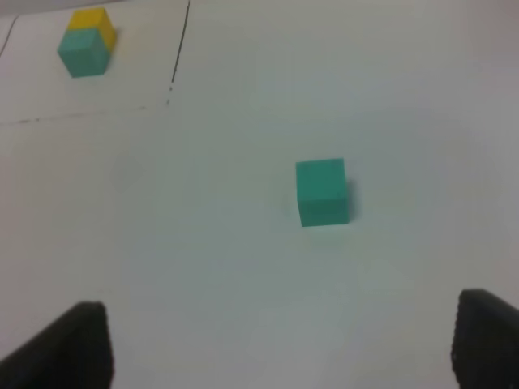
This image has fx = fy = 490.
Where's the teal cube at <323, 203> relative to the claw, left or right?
right
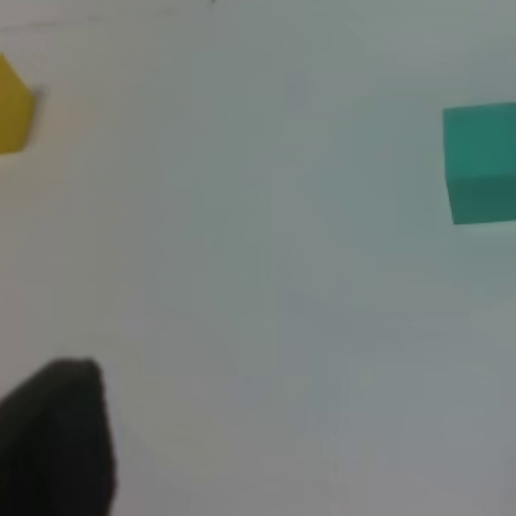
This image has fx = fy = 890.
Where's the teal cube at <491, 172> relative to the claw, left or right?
right
